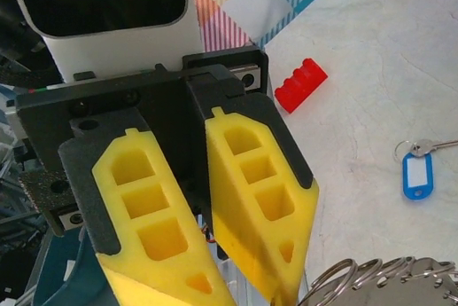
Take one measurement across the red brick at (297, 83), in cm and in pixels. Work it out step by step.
True size ≈ 3.2 cm
Edge pixels: (290, 77), (309, 95)
Apparent size = sqrt((309 - 290)^2 + (95 - 77)^2) = 26 px
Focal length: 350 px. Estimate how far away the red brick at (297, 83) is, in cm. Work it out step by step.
Depth = focal length * true size / apparent size = 350 * 3.2 / 26 = 43.1 cm
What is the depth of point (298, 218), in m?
0.101
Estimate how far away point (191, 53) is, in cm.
13.2
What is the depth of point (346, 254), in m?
0.293
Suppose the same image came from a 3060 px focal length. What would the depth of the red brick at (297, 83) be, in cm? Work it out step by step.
Depth = focal length * true size / apparent size = 3060 * 3.2 / 26 = 376.6 cm
